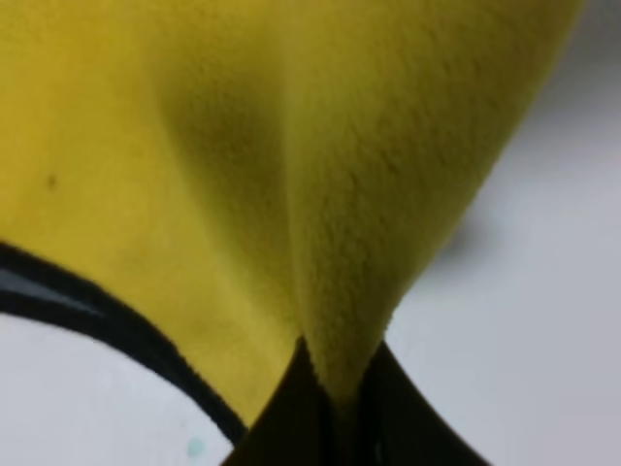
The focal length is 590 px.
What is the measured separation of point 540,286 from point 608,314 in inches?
0.95

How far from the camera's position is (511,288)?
0.632 ft

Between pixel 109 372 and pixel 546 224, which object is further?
pixel 109 372

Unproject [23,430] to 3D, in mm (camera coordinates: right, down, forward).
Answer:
(-106, 75, 222)

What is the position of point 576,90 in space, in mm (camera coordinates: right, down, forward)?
(77, -40, 171)

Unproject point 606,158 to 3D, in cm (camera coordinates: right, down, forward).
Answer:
(8.8, -2.1, 17.7)

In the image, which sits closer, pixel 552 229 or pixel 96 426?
pixel 552 229

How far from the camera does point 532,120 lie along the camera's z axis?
175 millimetres

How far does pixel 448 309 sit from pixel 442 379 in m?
0.027

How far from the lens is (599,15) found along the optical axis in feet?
0.539

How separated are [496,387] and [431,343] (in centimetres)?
2.8

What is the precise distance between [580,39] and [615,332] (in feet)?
0.310

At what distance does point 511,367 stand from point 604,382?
31mm

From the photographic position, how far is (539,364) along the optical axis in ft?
0.658

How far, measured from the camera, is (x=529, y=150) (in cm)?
17.8

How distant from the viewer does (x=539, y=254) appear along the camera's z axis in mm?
188

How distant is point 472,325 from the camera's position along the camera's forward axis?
0.198m

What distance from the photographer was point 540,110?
0.174 meters

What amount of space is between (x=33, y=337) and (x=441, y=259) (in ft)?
0.470

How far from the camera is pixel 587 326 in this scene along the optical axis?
19.5 centimetres
